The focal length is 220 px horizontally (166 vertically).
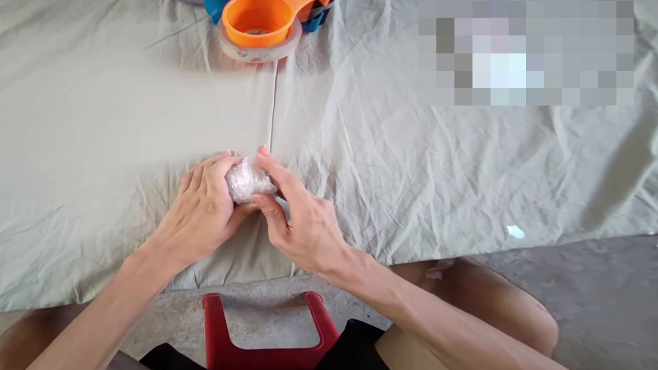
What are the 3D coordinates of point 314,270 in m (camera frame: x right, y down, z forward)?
(-0.013, 0.105, 0.220)

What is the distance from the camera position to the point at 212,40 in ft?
0.82

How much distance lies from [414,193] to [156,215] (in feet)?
1.04

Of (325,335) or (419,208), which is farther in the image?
(325,335)

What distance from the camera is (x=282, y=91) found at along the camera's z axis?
11.12 inches

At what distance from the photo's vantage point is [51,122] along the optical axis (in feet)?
0.52

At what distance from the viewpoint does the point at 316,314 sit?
66.1 centimetres

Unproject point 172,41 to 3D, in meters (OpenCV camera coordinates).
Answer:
(-0.192, -0.257, 0.230)

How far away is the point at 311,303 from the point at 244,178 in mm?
692

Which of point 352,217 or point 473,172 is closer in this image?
point 352,217

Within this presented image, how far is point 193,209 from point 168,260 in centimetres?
6.6

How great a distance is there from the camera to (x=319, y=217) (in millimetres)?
197

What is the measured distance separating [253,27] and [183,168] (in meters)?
0.26

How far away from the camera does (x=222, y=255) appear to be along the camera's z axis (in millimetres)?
236

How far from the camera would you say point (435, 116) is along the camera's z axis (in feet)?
1.20

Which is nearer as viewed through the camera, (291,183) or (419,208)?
(291,183)

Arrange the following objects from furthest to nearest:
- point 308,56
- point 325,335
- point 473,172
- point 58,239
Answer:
1. point 325,335
2. point 473,172
3. point 308,56
4. point 58,239

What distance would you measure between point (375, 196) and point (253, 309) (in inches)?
27.53

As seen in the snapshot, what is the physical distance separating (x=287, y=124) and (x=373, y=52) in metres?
0.18

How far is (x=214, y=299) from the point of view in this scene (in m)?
0.63

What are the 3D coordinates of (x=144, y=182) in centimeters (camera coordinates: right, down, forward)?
(-20.8, -0.2, 20.2)

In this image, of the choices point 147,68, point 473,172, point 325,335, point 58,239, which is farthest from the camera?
point 325,335

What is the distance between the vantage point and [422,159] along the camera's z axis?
0.35m
